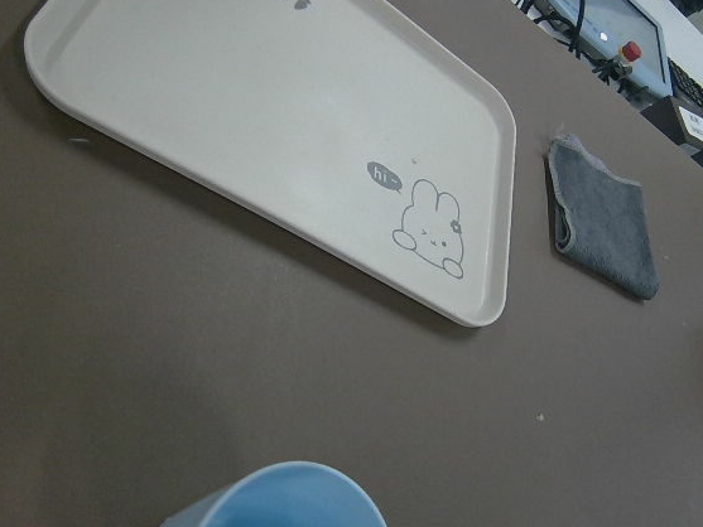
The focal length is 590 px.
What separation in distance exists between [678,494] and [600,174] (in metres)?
0.28

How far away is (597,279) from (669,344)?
100mm

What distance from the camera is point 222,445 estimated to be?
26.4 cm

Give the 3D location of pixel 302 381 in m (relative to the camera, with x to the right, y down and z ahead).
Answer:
(-0.025, 0.059, 0.297)

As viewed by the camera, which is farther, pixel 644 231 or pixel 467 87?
pixel 644 231

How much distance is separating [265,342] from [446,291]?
13.4 cm

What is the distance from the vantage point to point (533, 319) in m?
0.42

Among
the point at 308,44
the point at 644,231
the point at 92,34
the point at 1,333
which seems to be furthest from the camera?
the point at 644,231

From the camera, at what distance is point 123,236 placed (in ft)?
0.90

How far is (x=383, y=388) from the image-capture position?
323 mm

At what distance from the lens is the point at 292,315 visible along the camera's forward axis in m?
0.31

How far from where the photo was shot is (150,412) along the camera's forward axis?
0.25 m

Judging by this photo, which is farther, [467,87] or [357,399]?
[467,87]

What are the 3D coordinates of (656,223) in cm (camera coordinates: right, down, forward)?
(30.9, -4.0, 58.3)

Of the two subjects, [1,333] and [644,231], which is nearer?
[1,333]

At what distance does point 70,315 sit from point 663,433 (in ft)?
1.43

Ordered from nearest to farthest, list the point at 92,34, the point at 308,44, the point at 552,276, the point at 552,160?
the point at 92,34 → the point at 308,44 → the point at 552,276 → the point at 552,160

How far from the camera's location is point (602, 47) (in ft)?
2.77

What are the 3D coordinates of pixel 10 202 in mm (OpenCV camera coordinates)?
(-143, -26, 251)

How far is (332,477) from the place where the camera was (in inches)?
7.91

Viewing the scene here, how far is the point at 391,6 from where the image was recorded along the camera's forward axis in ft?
1.43

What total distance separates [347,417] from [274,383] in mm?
44

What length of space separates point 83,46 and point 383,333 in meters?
0.22
